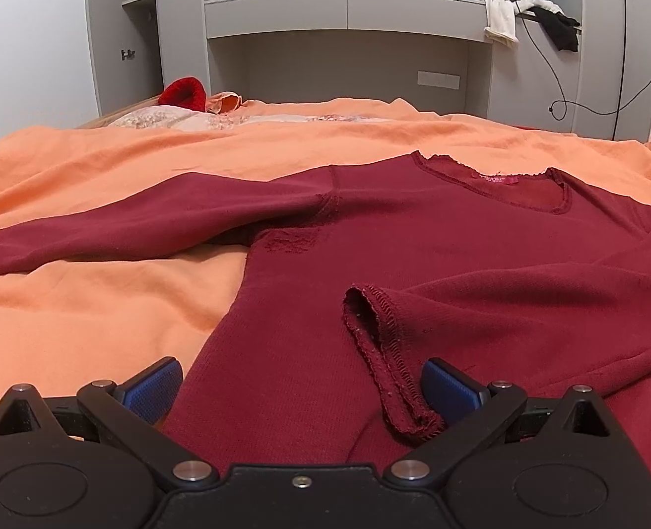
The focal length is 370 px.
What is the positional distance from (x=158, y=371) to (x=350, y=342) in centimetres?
8.2

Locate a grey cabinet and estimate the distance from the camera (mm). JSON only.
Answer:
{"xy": [340, 16], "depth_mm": 1350}

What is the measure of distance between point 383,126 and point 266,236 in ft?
1.02

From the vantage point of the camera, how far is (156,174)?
38.3cm

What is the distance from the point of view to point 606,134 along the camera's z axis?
1346 millimetres

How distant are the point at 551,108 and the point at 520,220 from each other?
59.76 inches

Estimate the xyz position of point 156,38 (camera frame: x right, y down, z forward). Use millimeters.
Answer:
(-961, -1329, 1718)

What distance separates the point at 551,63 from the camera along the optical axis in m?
1.25

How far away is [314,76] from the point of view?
1965 mm

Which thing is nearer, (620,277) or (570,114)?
(620,277)

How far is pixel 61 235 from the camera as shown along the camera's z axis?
0.25 m

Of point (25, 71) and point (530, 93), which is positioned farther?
point (530, 93)

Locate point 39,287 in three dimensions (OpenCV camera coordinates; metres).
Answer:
(-0.189, 0.014, 0.195)

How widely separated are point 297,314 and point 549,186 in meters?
0.34

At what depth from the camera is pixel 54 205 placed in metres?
0.33

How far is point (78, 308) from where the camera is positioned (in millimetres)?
183

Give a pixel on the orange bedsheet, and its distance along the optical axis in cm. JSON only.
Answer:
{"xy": [50, 329], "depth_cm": 16.2}

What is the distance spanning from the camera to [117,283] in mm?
203

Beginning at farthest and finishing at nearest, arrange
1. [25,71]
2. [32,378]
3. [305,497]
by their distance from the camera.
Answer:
[25,71] → [32,378] → [305,497]

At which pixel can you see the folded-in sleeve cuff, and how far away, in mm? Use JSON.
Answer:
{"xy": [385, 358], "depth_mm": 152}
